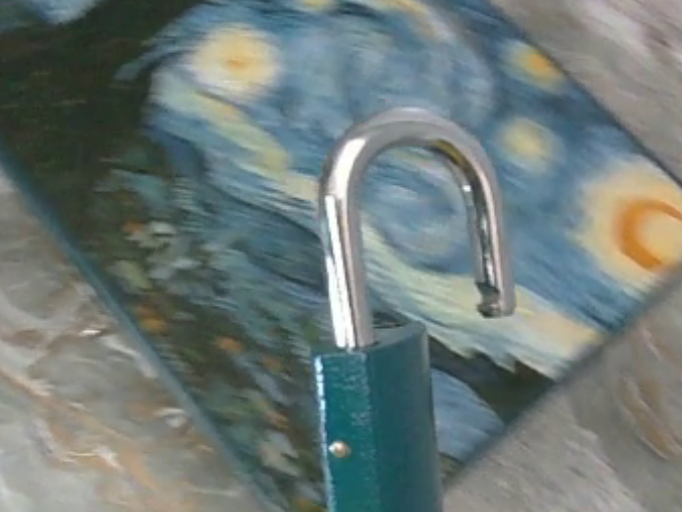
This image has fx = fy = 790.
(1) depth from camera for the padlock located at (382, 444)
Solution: 8.2 cm
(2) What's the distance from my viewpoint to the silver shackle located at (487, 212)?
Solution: 10.0 cm
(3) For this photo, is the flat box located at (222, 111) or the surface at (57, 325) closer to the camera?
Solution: the flat box located at (222, 111)
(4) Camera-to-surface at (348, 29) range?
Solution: 21.0 cm
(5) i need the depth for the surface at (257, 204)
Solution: 18.7 cm
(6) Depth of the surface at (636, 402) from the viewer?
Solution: 24.8 cm
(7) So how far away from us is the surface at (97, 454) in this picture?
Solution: 23.4 cm
